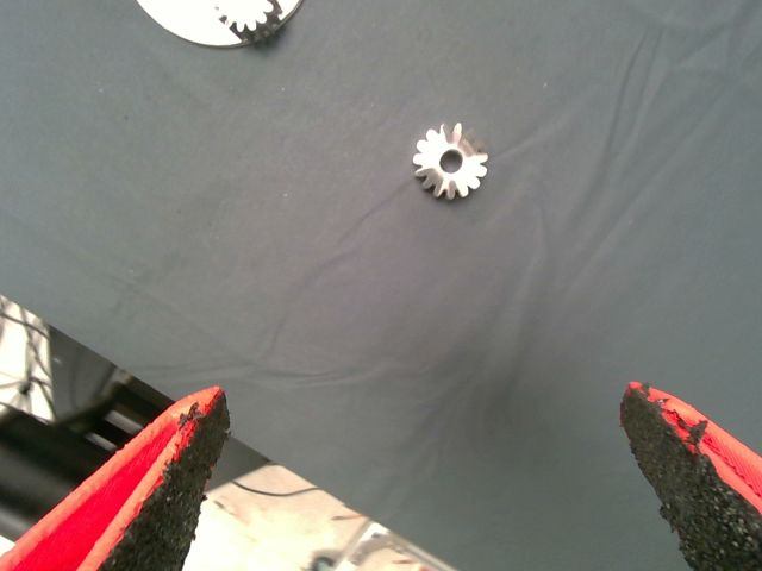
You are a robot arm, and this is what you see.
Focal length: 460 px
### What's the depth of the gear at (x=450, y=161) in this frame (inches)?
The camera is separated from the gear at (x=450, y=161) by 12.9 inches.

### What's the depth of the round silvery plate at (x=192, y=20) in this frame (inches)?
The camera is separated from the round silvery plate at (x=192, y=20) by 12.5 inches.

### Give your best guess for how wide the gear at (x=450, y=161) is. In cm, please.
The real-world width of the gear at (x=450, y=161) is close to 4.6 centimetres.

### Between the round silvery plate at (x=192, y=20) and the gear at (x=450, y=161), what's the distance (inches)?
The real-world distance between the round silvery plate at (x=192, y=20) and the gear at (x=450, y=161) is approximately 8.1 inches.

